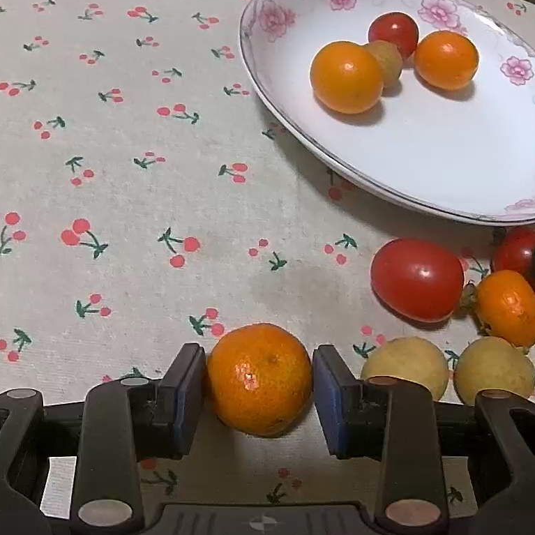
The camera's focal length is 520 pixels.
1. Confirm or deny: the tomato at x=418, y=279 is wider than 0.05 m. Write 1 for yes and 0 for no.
0
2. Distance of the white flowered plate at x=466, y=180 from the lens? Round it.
The distance from the camera to the white flowered plate at x=466, y=180 is 0.24 m.
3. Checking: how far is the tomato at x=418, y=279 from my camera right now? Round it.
Looking through the camera, the tomato at x=418, y=279 is about 0.18 m away.
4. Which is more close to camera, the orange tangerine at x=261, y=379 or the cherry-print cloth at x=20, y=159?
The nearer to the camera, of the orange tangerine at x=261, y=379 and the cherry-print cloth at x=20, y=159, is the orange tangerine.
